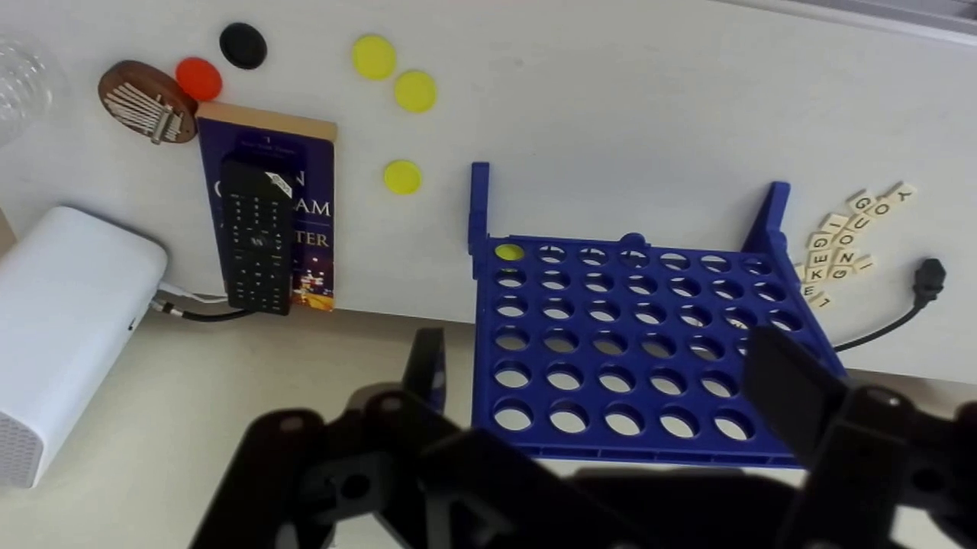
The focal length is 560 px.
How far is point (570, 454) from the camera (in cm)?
33.9
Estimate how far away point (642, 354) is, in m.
0.390
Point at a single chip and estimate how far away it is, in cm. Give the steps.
Pixel: (402, 177)
Endpoints: (383, 177), (421, 177)
Size in the image = 421 - 383 = 38 px
Physical size: about 3.3 cm
Distance = focal length * physical size / size in the image = 560 * 3.3 / 38 = 48.6 cm
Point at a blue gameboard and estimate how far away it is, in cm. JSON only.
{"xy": [538, 373], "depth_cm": 37.2}
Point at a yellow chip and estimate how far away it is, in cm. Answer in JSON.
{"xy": [508, 252], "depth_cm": 47.2}
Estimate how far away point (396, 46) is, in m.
0.416
